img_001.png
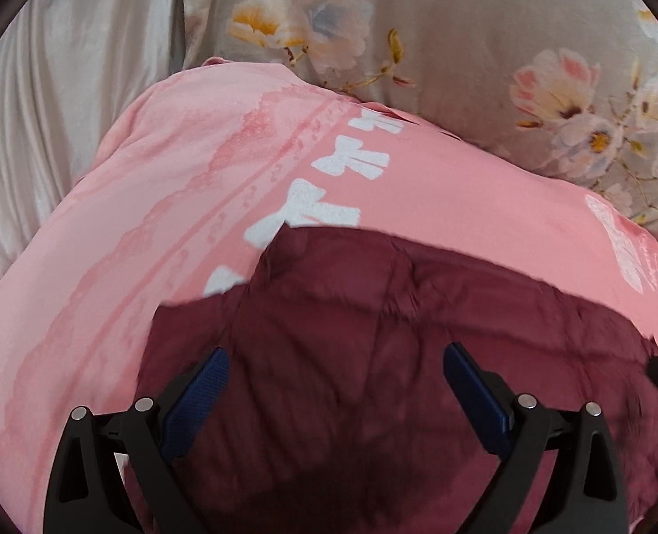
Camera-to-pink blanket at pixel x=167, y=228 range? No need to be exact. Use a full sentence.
The z-distance from the camera to the pink blanket at pixel x=167, y=228 is 24 centimetres.

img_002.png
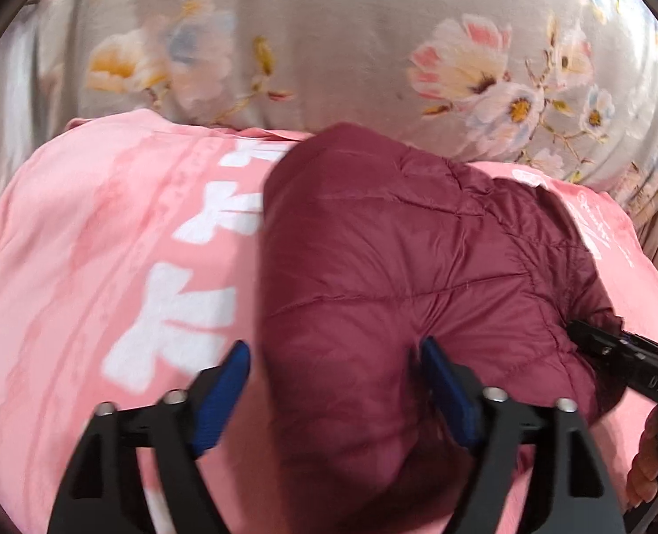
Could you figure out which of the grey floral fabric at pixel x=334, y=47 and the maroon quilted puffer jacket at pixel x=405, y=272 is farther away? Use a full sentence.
Comparing the maroon quilted puffer jacket at pixel x=405, y=272 and the grey floral fabric at pixel x=334, y=47, the more distant object is the grey floral fabric.

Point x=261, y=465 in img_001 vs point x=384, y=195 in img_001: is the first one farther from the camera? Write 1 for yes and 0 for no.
0

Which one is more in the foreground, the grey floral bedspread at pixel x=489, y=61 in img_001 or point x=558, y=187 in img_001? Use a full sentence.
Looking at the grey floral bedspread at pixel x=489, y=61 in img_001 and point x=558, y=187 in img_001, what sits nearer the lens is the grey floral bedspread at pixel x=489, y=61 in img_001.

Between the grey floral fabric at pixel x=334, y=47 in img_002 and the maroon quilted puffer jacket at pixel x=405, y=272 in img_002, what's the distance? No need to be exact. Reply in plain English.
Straight-line distance, the grey floral fabric at pixel x=334, y=47 in img_002 to the maroon quilted puffer jacket at pixel x=405, y=272 in img_002: 36 centimetres.

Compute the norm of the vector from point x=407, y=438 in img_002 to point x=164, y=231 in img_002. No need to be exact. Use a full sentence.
Measured point to point, point x=407, y=438 in img_002 and point x=164, y=231 in img_002 are 27 centimetres apart.

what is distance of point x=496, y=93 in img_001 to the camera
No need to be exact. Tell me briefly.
Point x=496, y=93 in img_001 sits 35 centimetres from the camera.

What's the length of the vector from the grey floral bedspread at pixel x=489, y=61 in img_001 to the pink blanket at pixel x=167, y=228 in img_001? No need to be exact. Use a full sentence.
The grey floral bedspread at pixel x=489, y=61 in img_001 and the pink blanket at pixel x=167, y=228 in img_001 are 54 centimetres apart.

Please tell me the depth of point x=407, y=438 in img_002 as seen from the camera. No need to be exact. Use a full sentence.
The range from the camera to point x=407, y=438 in img_002 is 8 centimetres.

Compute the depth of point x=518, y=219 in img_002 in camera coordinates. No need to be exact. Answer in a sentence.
The distance from the camera to point x=518, y=219 in img_002 comes out to 17 centimetres.

